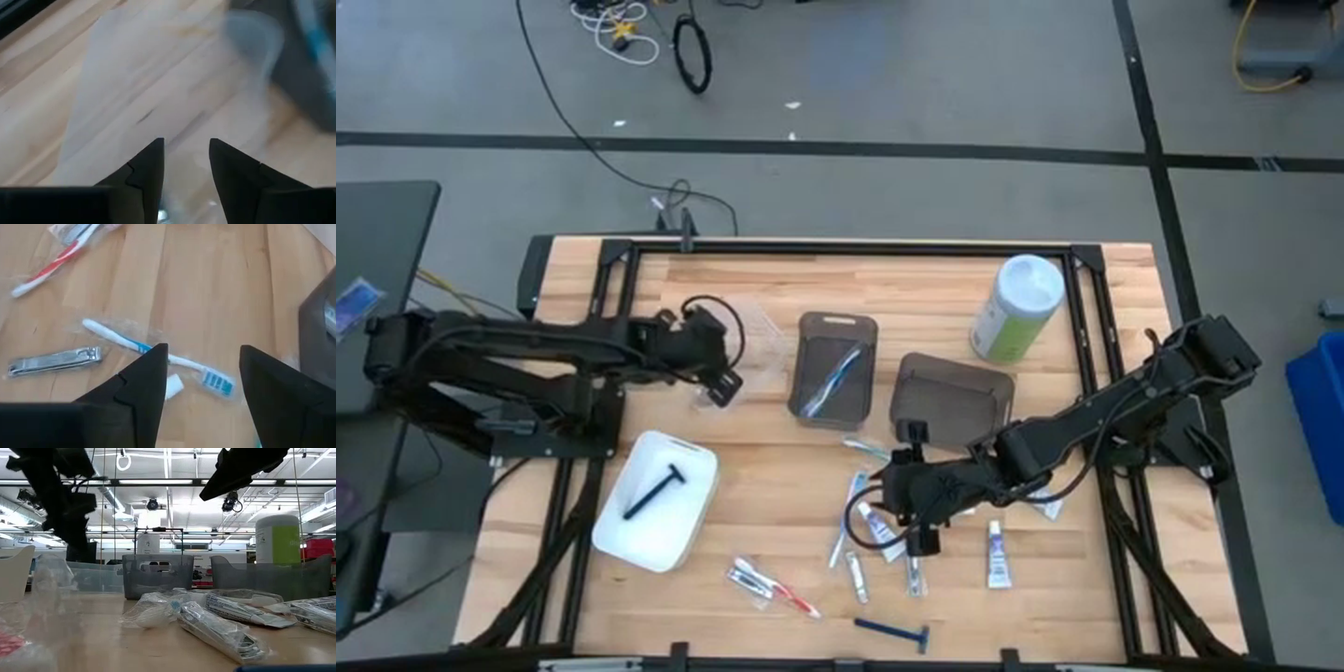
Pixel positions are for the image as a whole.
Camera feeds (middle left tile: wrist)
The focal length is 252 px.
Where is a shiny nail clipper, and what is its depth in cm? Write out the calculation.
Position in the image: (55, 361)
Opposite edges: (8, 369), (102, 353)
Size in pixels = √((102 - 8)² + (369 - 353)²) = 95 px
True size ≈ 8.1 cm
Depth = focal length · true size / size in pixels = 252 · 8.1 / 95 = 21.5 cm
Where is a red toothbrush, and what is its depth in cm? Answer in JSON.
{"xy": [57, 263], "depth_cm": 26.8}
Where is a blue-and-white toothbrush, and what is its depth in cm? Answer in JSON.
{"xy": [184, 362], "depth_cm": 24.1}
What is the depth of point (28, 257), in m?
0.273
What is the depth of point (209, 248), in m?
0.314
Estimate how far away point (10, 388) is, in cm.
21.5
